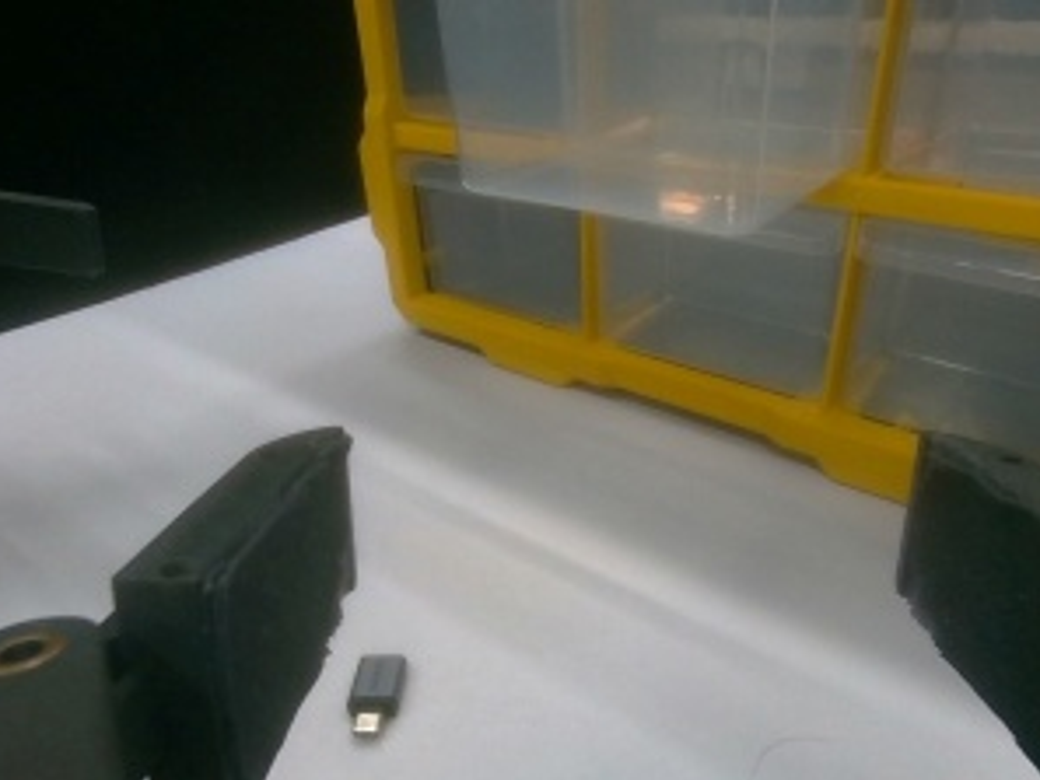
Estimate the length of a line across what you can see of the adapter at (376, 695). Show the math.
Physical size ≈ 2.4 cm
Opposite edges: (376, 655), (376, 736)
Apparent size = 736 - 655 = 81 px
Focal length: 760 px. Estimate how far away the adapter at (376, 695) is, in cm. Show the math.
Depth = focal length · physical size / apparent size = 760 · 2.4 / 81 = 22.5 cm
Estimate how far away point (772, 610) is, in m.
0.253
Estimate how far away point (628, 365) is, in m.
0.363
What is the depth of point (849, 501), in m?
0.301
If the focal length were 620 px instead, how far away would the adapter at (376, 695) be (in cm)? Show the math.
Depth = focal length · physical size / apparent size = 620 · 2.4 / 81 = 18.4 cm
